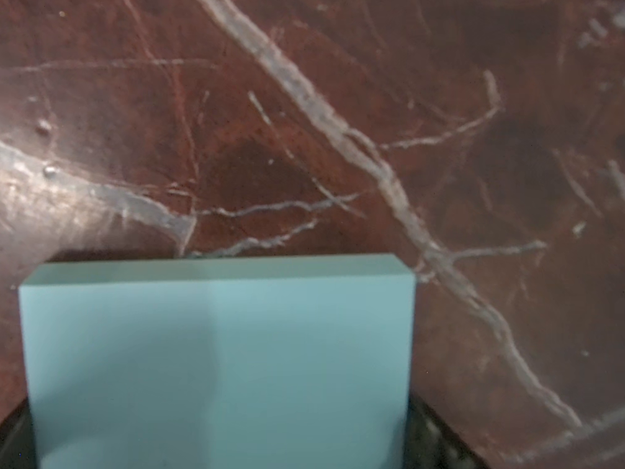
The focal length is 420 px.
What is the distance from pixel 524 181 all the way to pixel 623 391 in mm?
54

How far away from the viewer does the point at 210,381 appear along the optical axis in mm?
83

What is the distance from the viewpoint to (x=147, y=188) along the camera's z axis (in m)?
0.082

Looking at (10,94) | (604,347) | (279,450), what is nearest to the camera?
(10,94)

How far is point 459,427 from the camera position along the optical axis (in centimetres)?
11.5

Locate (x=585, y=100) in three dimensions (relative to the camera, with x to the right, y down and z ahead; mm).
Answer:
(53, -26, 96)

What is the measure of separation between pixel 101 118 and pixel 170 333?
1.65 inches

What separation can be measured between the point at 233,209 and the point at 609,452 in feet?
0.343

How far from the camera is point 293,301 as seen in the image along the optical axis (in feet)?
0.272

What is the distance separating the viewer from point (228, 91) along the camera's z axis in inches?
3.15

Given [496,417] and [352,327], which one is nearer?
[352,327]

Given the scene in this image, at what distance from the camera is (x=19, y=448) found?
7.4 centimetres

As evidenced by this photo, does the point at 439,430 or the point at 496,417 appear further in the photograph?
the point at 496,417

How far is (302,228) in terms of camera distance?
0.092 meters

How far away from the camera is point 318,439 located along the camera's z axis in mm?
92

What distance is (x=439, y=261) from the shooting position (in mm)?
101

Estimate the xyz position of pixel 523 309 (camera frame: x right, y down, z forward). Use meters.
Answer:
(0.044, 0.014, 0.108)

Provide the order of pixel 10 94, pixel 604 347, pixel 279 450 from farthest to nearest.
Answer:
pixel 604 347 > pixel 279 450 > pixel 10 94

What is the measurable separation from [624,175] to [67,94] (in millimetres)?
116

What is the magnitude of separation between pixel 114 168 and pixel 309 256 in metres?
0.044

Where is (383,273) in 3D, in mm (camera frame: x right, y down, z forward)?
(13, 6, 88)

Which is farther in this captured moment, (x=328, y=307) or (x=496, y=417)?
(x=496, y=417)

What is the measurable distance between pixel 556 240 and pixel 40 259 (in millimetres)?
111
